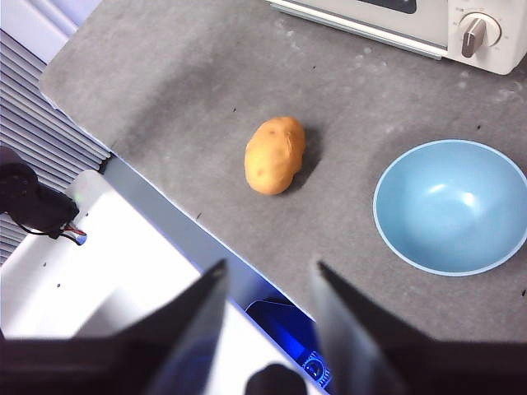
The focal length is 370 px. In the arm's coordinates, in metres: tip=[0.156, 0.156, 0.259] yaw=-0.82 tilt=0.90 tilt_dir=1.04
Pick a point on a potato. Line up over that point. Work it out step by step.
Potato: pixel (275, 155)
Where the gripper would land: (360, 343)
Error right in the picture ~ -0.063 m
Error up in the picture ~ 0.185 m
Picture right, in the arm's axes = (cos(yaw), sin(yaw)) = (cos(-0.82), sin(-0.82)) = (0.682, -0.731)
Picture up, in the arm's axes = (-sin(yaw), cos(yaw)) = (0.731, 0.682)
Move = error right * picture right + error up * picture up = -0.063 * (0.682, -0.731) + 0.185 * (0.731, 0.682) = (0.092, 0.172) m
Goal = tip + move = (0.156, 0.156) + (0.092, 0.172) = (0.248, 0.328) m
Distance to move = sqrt(0.092**2 + 0.172**2) = 0.195 m
Lined up to begin with (within 0.02 m)? 0.195 >= 0.02, so no
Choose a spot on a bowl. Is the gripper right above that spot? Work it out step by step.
Bowl: pixel (450, 206)
Where the gripper would land: (360, 343)
Error right in the picture ~ 0.100 m
Error up in the picture ~ 0.120 m
Picture right, in the arm's axes = (cos(yaw), sin(yaw)) = (cos(-0.82), sin(-0.82)) = (0.682, -0.731)
Picture up, in the arm's axes = (-sin(yaw), cos(yaw)) = (0.731, 0.682)
Move = error right * picture right + error up * picture up = 0.100 * (0.682, -0.731) + 0.120 * (0.731, 0.682) = (0.156, 0.009) m
Goal = tip + move = (0.156, 0.156) + (0.156, 0.009) = (0.312, 0.165) m
Distance to move = sqrt(0.156**2 + 0.009**2) = 0.156 m
Lined up (within 0.02 m)? 0.156 >= 0.02, so no
